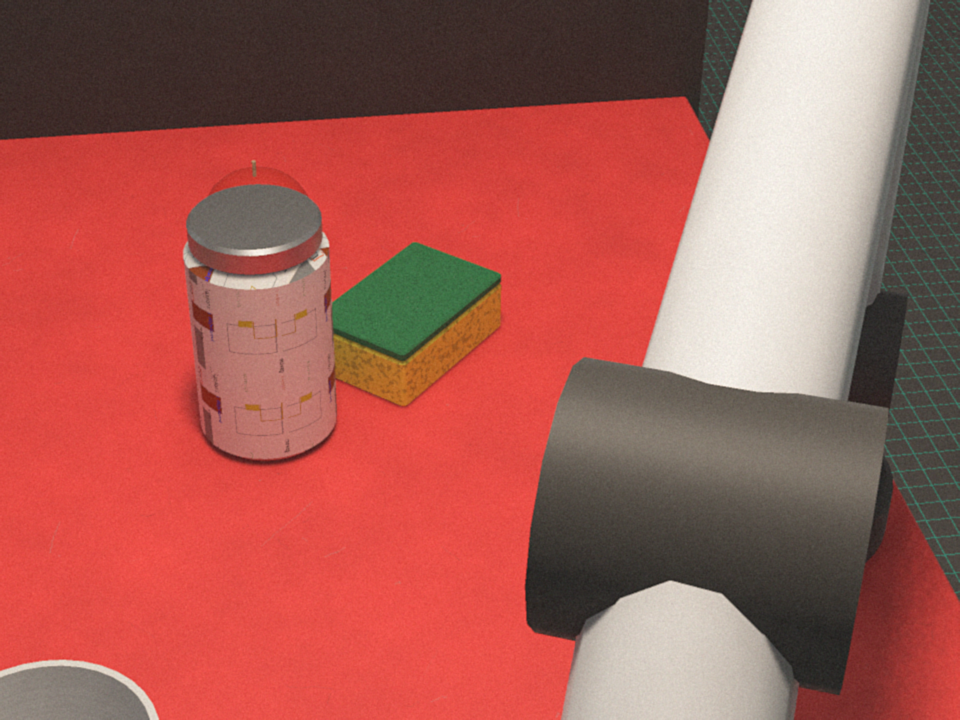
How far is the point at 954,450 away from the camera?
7.440ft

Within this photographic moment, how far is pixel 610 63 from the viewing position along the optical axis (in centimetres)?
126.3

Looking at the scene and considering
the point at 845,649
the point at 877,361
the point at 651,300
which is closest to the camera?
the point at 845,649

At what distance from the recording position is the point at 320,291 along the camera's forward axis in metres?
0.891

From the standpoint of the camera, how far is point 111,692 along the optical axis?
2.236 feet

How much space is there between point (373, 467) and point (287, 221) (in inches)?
5.70

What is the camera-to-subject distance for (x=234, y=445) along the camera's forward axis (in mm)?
927

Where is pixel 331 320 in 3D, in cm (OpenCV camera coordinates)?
(-7.9, -2.1, 91.7)

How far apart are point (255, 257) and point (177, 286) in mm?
230

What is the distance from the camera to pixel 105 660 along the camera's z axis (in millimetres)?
815

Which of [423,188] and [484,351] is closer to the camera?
[484,351]

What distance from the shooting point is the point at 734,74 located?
2.085 feet

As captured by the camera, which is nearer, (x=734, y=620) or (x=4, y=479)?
(x=734, y=620)

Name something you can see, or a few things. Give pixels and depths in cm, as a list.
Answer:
- jar (261, 320): 87.6 cm

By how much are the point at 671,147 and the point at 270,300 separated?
445mm

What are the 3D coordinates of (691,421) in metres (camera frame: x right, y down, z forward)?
(0.060, 0.018, 0.494)

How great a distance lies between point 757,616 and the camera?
18.97 inches

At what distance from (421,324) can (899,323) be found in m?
0.285
